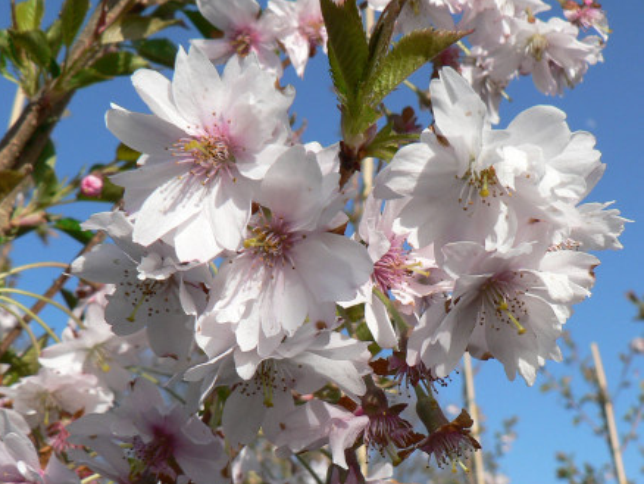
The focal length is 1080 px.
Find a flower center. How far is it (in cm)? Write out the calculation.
Location: (205, 155)
Edge pixels: (171, 147), (234, 162)
Size in pixels = √((234 − 171)² + (162 − 147)²) = 65 px
Physical size ≈ 1.4 cm
Distance = focal length × physical size / size in pixels = 1080 × 1.4 / 65 = 23.3 cm
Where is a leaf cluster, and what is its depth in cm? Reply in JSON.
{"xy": [374, 65], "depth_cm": 22.5}
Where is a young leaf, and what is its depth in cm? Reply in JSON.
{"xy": [344, 40], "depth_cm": 22.2}
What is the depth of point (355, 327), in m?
0.250
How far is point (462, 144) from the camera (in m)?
0.226
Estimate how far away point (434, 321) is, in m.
0.231
